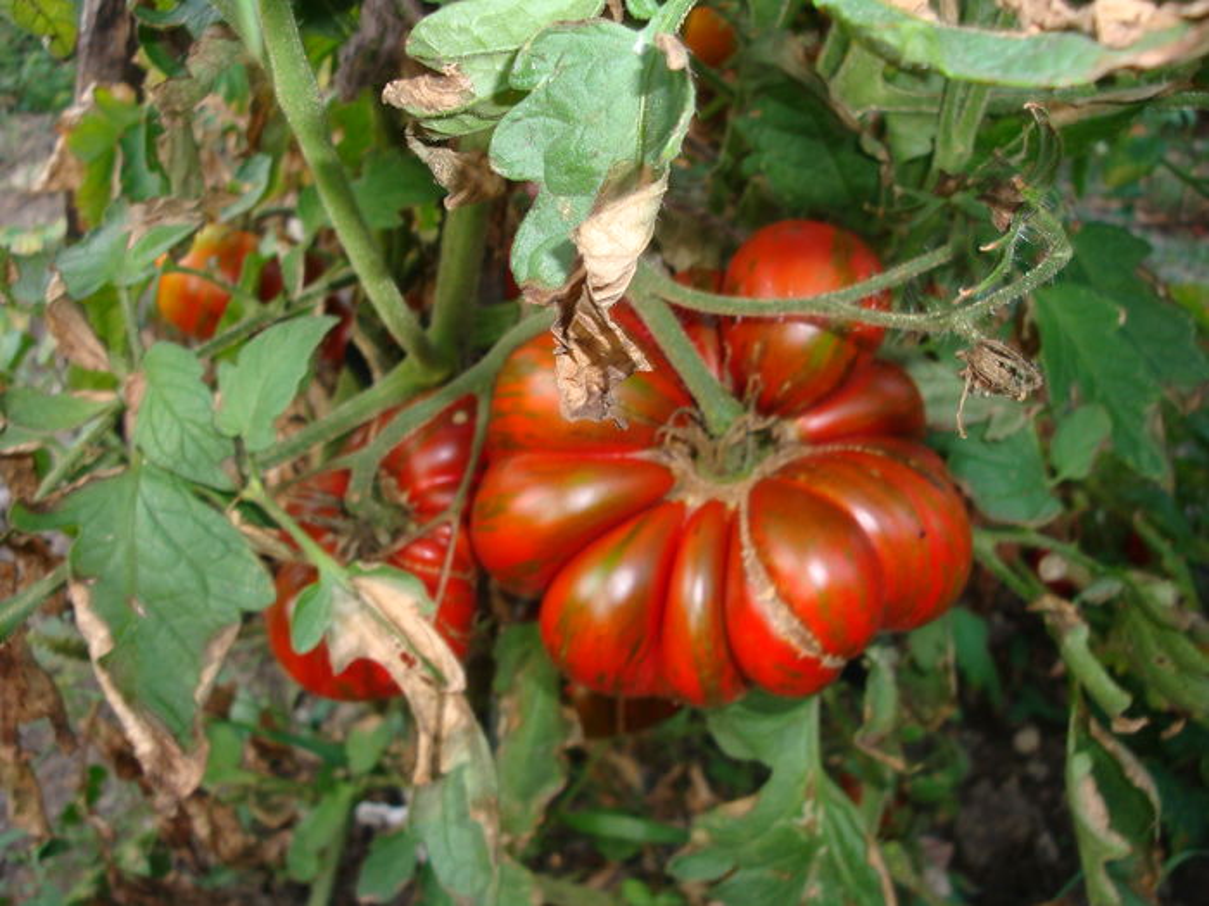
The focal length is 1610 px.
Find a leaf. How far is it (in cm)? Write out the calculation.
Location: (159, 585)
Edge pixels: (128, 471), (187, 741)
Size in pixels = sqrt((187 - 128)^2 + (741 - 471)^2) = 276 px
Physical size ≈ 6.0 cm
Depth = focal length * physical size / size in pixels = 1610 * 6.0 / 276 = 35.0 cm
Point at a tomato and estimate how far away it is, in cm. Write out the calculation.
Location: (724, 506)
Edge pixels: (479, 554), (942, 465)
Size in pixels = sqrt((942 - 479)^2 + (554 - 465)^2) = 471 px
Physical size ≈ 11.3 cm
Depth = focal length * physical size / size in pixels = 1610 * 11.3 / 471 = 38.6 cm
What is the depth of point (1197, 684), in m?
0.416
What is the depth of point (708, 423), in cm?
38.6
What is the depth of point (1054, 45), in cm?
23.3
